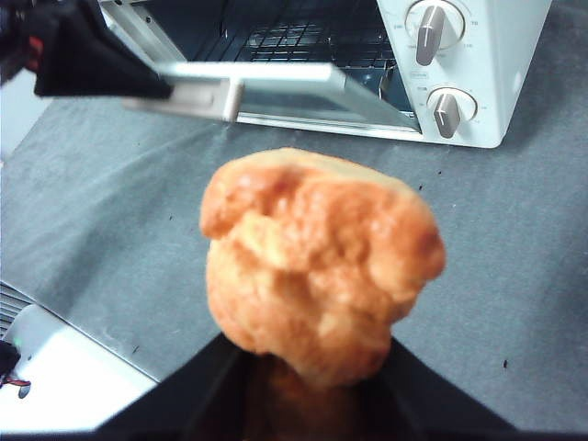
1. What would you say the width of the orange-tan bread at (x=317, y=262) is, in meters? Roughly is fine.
0.05
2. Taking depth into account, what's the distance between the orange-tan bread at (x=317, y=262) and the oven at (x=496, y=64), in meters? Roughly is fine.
0.26
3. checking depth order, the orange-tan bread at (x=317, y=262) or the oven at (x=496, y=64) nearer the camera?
orange-tan bread
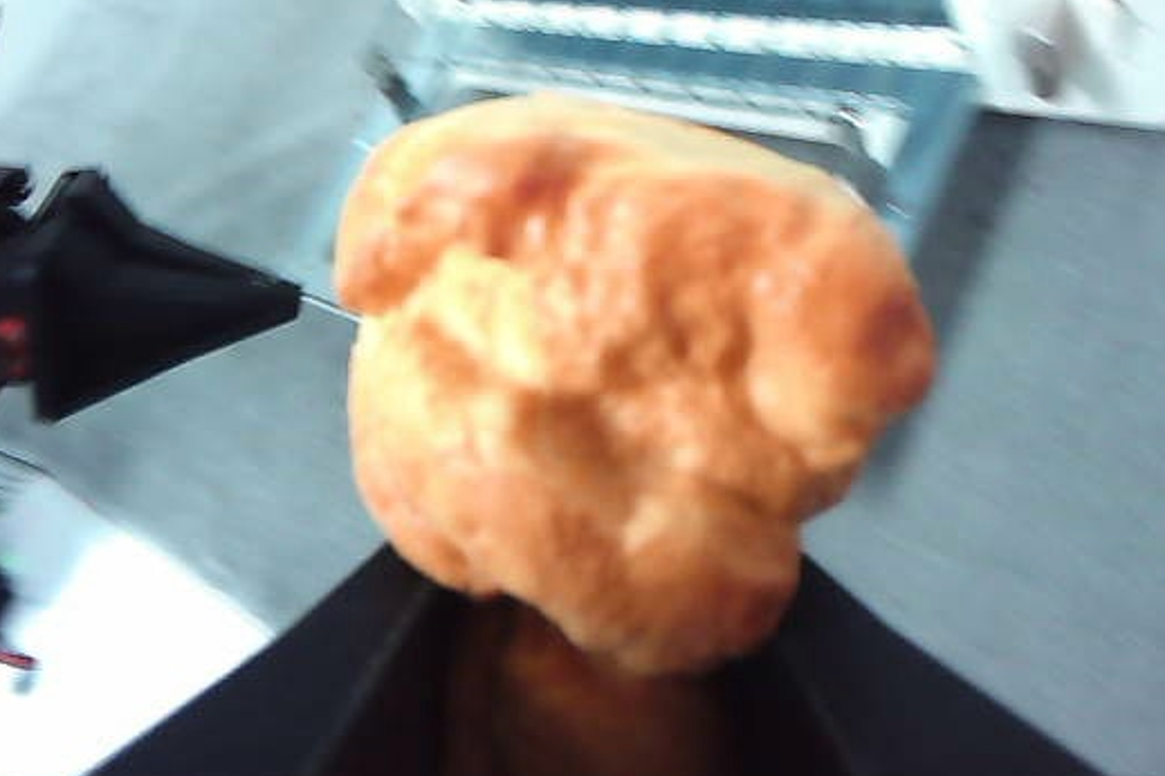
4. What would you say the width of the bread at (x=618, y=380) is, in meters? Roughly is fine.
0.05
